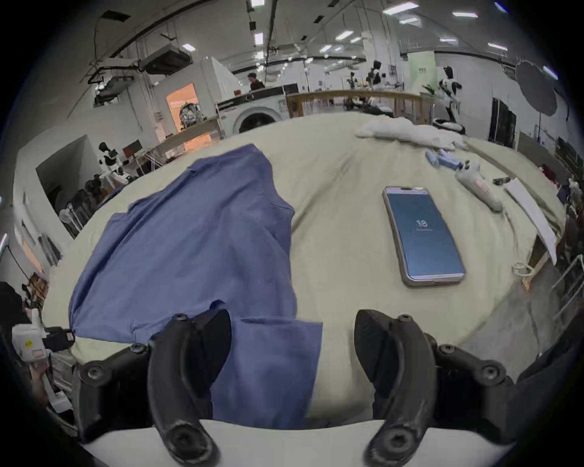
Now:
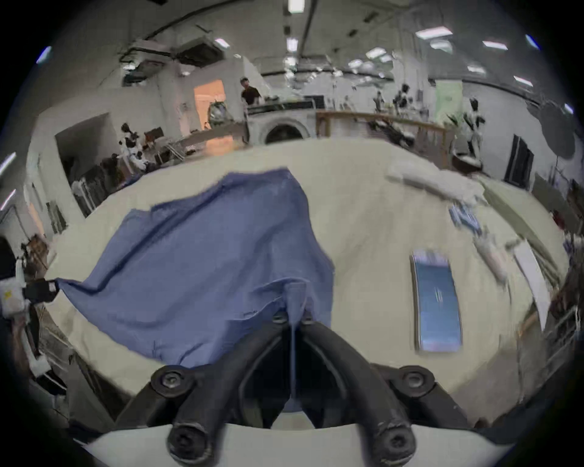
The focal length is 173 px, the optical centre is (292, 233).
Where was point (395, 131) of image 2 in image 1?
[372, 108]
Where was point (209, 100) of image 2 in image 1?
[182, 104]
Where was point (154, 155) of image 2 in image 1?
[135, 169]
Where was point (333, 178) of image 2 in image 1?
[301, 146]
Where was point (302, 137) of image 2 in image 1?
[275, 121]
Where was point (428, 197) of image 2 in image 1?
[402, 147]
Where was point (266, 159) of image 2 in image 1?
[235, 143]
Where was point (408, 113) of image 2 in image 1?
[383, 88]
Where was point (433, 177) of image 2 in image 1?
[405, 129]
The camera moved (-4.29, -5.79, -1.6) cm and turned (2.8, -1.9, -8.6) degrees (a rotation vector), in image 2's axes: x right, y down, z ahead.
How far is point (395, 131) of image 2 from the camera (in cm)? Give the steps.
Same point in image 1: (372, 108)
Lens distortion: too large to triangulate
Estimated depth ≈ 307.3 cm
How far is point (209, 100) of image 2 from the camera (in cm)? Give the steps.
Same point in image 1: (182, 104)
Lens distortion: too large to triangulate
Estimated depth ≈ 461.9 cm
